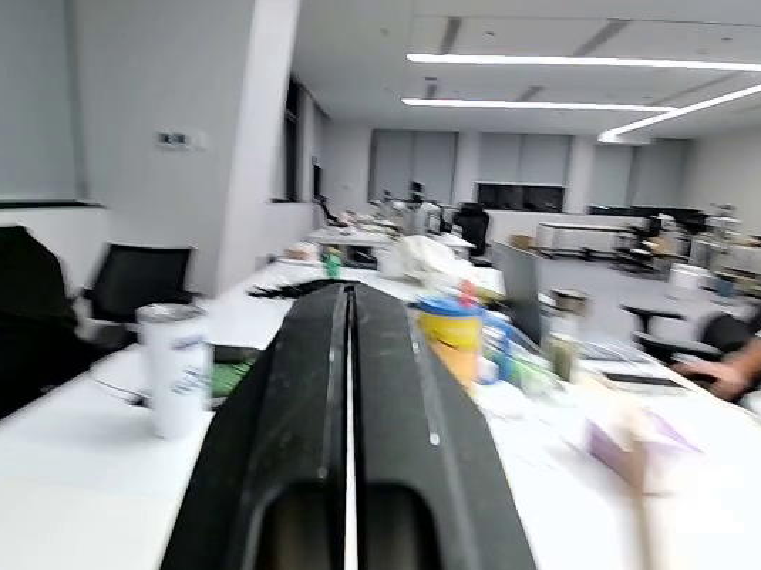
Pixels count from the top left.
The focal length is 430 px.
The longest measurement of the white can at pixel (171, 329) is around 175 millimeters.
